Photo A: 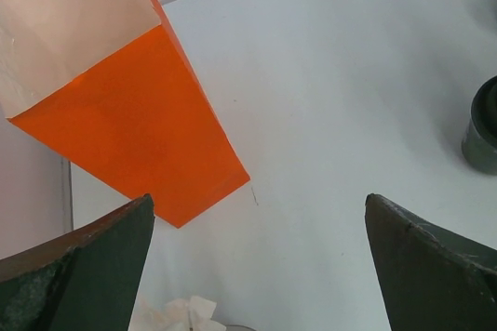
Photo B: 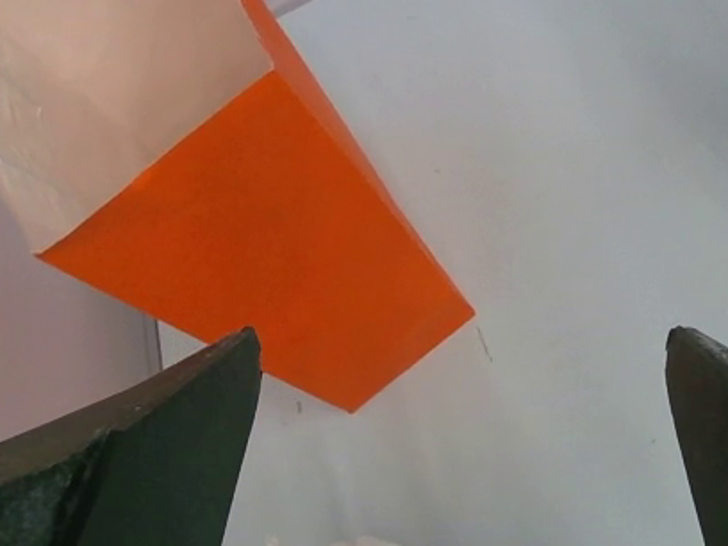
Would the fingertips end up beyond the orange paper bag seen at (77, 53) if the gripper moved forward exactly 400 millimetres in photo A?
Yes.

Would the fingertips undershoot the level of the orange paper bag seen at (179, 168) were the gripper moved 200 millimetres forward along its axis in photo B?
No.

